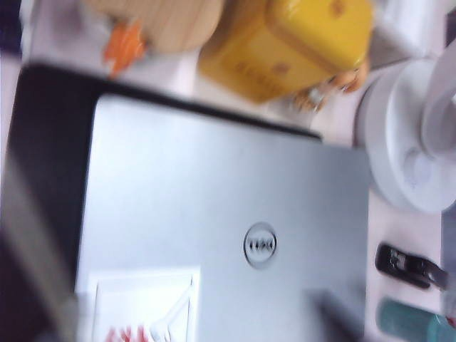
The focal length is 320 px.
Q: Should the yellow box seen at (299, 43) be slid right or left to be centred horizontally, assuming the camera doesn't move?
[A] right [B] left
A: B
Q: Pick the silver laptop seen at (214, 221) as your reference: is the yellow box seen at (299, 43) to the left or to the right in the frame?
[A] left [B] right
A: B
